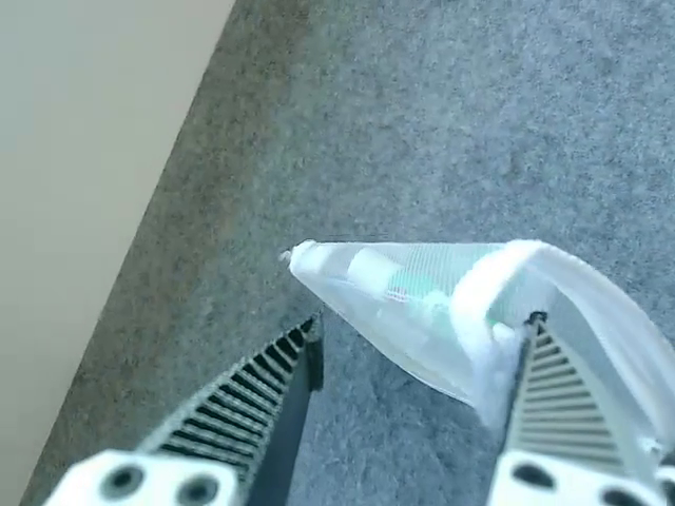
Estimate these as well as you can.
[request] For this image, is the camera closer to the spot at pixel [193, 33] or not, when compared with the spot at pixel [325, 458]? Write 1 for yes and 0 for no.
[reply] 0
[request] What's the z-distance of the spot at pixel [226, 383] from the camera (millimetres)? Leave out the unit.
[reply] 103
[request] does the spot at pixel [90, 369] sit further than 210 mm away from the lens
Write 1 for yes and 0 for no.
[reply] 1
